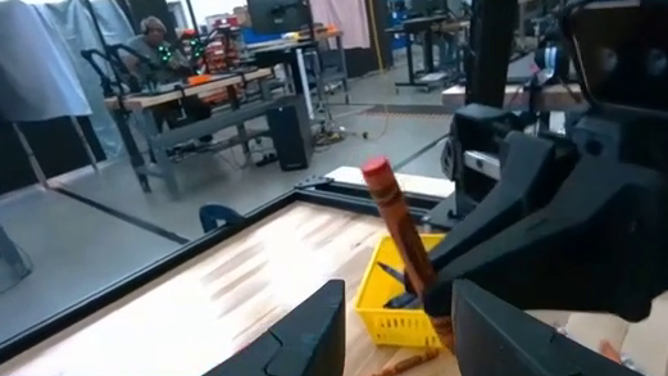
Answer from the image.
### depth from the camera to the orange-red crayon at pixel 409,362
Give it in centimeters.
40.6 centimetres

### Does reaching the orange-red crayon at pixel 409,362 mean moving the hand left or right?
right

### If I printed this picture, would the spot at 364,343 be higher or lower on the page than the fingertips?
lower

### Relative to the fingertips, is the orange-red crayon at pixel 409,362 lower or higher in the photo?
lower

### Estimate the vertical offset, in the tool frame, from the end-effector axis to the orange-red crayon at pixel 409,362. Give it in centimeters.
20.6 centimetres down

